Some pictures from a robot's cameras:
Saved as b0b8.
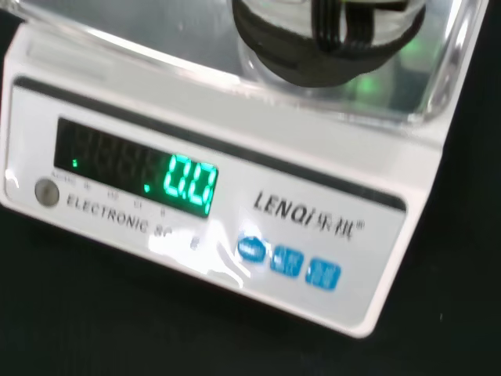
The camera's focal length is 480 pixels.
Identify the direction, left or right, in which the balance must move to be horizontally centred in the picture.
right
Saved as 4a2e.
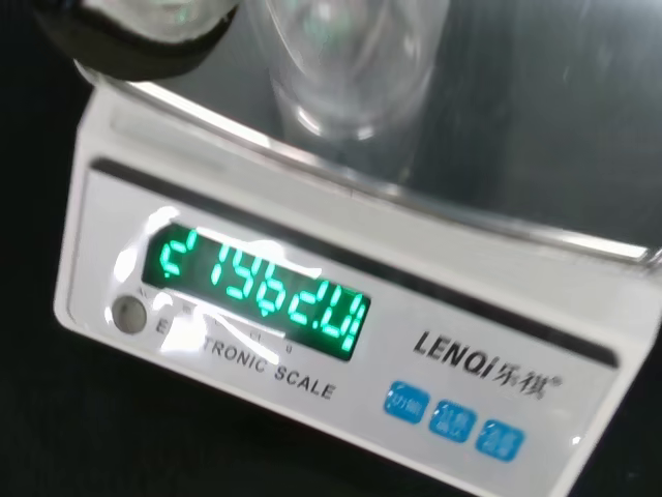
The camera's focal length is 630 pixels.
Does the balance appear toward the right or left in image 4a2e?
right
